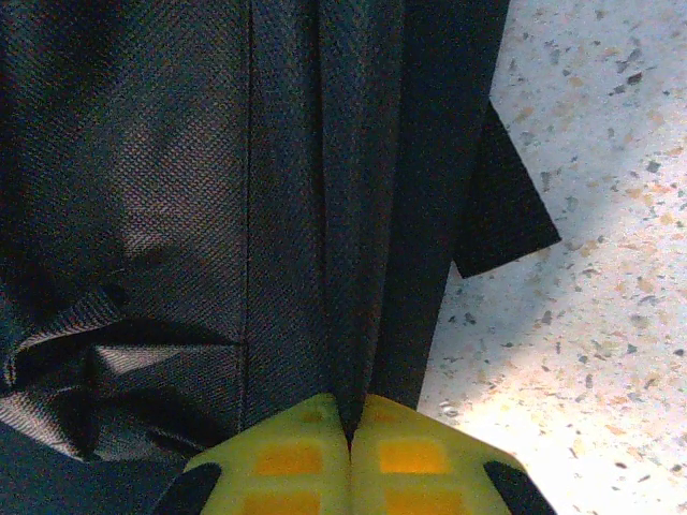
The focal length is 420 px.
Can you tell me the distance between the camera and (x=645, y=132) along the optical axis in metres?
0.093

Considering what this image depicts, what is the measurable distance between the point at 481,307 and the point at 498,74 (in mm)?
61

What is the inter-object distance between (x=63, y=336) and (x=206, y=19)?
11.7cm

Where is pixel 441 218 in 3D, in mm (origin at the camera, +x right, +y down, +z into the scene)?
(25, -11, 109)

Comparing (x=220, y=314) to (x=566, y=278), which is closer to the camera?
(x=566, y=278)

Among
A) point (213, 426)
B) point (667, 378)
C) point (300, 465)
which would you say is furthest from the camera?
point (213, 426)

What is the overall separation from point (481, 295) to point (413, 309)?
0.060 ft

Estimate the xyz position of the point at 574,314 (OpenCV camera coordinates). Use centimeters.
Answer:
(5.6, 1.3, 10.2)

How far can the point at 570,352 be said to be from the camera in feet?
0.337

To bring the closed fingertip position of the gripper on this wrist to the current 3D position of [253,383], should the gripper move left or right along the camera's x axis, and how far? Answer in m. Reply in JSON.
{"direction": "left", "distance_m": 0.031}

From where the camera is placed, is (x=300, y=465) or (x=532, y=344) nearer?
(x=300, y=465)

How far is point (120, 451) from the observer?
15.3 centimetres

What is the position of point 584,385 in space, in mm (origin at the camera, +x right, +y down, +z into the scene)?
(58, 30, 101)

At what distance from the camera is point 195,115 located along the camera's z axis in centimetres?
12.3

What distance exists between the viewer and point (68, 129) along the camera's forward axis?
0.432 feet

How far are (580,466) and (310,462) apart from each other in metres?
0.077

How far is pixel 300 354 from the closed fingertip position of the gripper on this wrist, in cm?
3.6

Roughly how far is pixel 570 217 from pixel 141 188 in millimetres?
124

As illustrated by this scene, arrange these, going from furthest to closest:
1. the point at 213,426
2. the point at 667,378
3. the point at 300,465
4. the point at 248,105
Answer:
the point at 213,426 > the point at 248,105 > the point at 667,378 > the point at 300,465

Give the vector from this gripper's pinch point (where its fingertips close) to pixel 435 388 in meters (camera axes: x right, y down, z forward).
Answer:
(0.024, 0.002, 0.026)

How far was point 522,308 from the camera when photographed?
10.7 centimetres

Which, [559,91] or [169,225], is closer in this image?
[559,91]

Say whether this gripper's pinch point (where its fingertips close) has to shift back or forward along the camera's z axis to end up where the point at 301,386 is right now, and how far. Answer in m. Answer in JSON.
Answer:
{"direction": "forward", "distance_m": 0.033}

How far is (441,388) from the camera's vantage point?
0.388 ft

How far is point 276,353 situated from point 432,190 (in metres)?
0.068

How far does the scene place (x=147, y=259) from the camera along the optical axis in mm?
138

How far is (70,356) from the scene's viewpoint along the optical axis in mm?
150
